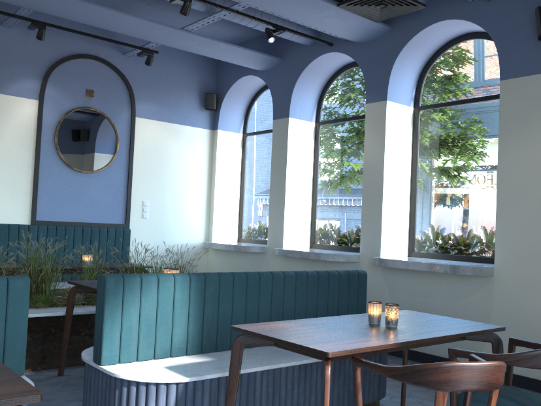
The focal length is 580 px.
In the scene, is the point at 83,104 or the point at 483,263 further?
the point at 83,104

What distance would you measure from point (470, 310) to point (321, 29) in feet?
10.7

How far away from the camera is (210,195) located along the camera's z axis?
28.7ft

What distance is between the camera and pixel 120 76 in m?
7.80

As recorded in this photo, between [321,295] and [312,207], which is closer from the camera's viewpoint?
[321,295]

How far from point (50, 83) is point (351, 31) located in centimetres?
377

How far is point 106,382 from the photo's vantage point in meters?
3.21

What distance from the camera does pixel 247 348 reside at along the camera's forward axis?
151 inches

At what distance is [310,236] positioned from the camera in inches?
303

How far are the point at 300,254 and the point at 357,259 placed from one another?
679mm

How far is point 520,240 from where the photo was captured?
5009mm

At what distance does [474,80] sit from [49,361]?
4.86m

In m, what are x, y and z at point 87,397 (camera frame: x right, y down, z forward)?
(-1.06, 1.13, 3.37)

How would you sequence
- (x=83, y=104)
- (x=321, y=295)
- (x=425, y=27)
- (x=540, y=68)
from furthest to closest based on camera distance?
(x=83, y=104) > (x=425, y=27) > (x=540, y=68) > (x=321, y=295)

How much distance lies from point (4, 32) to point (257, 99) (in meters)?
3.56

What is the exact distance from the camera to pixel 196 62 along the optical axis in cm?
861

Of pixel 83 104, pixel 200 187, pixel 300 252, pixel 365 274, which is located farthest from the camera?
pixel 200 187

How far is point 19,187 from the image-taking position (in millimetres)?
6997

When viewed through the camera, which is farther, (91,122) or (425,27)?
(91,122)

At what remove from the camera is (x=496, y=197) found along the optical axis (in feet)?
18.8

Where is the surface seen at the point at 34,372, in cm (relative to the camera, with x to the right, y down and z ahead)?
(-191, 137, 468)

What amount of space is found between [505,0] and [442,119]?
1408 millimetres

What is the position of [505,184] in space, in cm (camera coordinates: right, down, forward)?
(209, -17, 515)
